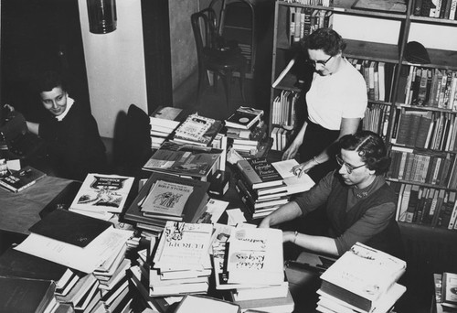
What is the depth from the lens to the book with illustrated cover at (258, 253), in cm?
208.6
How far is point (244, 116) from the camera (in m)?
3.555
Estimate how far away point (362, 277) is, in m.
1.990
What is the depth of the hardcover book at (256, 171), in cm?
298.0
